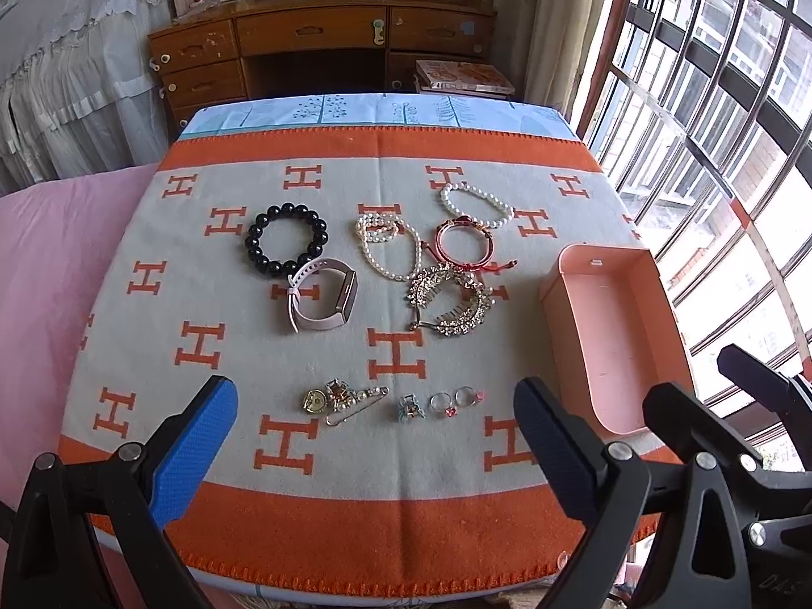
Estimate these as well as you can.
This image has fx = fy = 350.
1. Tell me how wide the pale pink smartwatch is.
5.8 centimeters.
